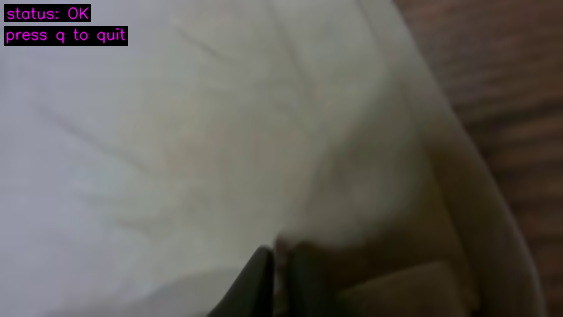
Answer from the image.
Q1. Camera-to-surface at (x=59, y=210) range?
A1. 16.0 cm.

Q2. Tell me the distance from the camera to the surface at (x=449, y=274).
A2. 8.6 cm.

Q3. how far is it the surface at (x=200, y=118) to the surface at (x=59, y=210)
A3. 10.7 cm.

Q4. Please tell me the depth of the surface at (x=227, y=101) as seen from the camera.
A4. 12.1 cm.

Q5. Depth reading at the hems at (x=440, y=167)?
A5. 8.9 cm.

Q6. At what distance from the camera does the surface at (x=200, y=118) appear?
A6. 12.6 cm.

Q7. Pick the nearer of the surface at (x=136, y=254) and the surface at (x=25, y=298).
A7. The surface at (x=136, y=254).

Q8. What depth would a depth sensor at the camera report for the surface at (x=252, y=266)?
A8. 7.7 cm.

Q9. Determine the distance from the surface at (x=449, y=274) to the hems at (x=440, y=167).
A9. 3.2 cm.

